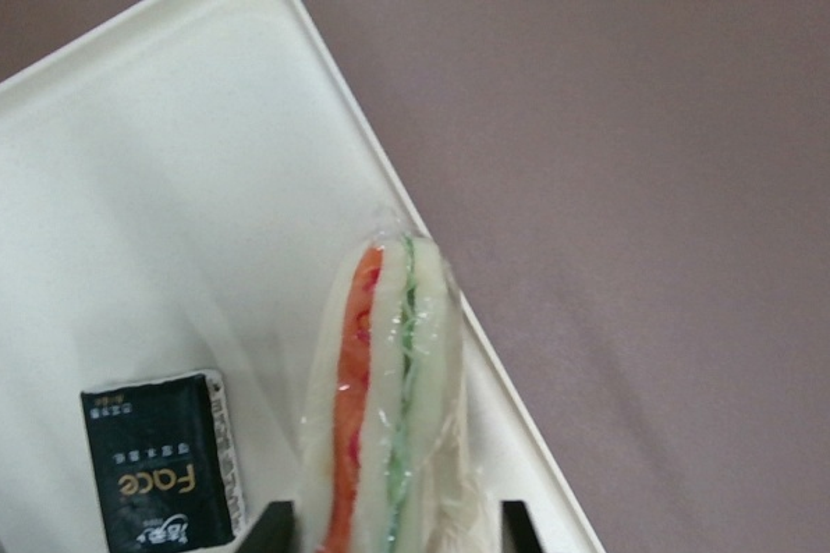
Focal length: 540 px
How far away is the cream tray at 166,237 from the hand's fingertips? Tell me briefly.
The cream tray at 166,237 is 18 centimetres away.
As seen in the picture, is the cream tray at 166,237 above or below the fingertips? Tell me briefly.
In the picture, the cream tray at 166,237 is above the fingertips.
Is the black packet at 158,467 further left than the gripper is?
yes
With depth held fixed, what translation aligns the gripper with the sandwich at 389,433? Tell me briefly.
Translate 1 centimetre to the left and 2 centimetres up.
